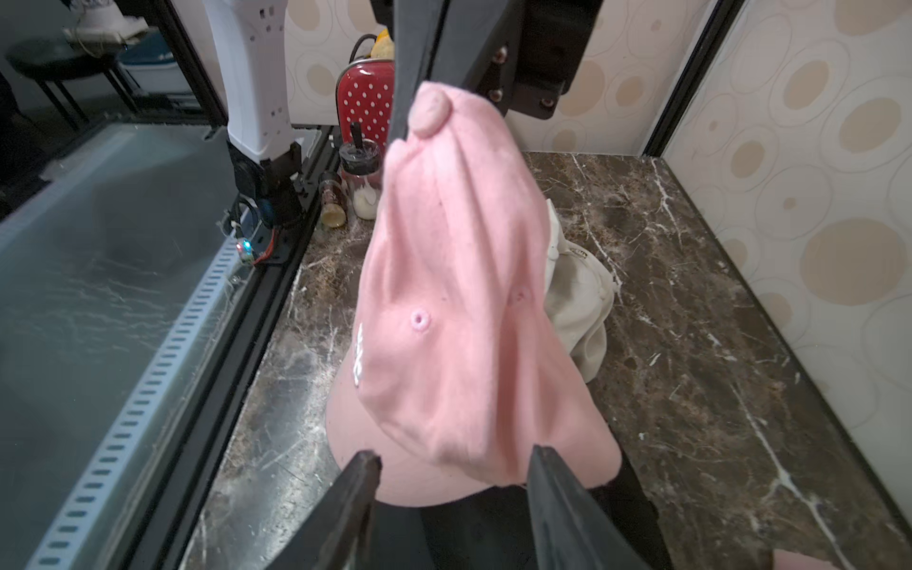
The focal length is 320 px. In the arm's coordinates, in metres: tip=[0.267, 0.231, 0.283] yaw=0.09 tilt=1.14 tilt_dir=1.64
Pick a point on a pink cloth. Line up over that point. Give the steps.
Pink cloth: at (457, 386)
Going straight down, the gripper lands at: (437, 529)
Error right in the image ~ 0.000 m
Error up in the image ~ 0.021 m
Image right, in the arm's axes = (cos(yaw), sin(yaw)) = (cos(0.09), sin(0.09)) = (0.996, 0.090)
Image up, in the arm's axes = (-sin(yaw), cos(yaw)) = (-0.090, 0.996)
Move = error right * image right + error up * image up = 0.000 * (0.996, 0.090) + 0.021 * (-0.090, 0.996) = (-0.002, 0.021) m
Goal = tip + move = (0.267, 0.231) + (-0.002, 0.021) = (0.265, 0.252) m
Length of the move = sqrt((-0.002)**2 + 0.021**2) = 0.021 m
Lined up before the move (within 0.02 m)? 0.021 >= 0.02, so no
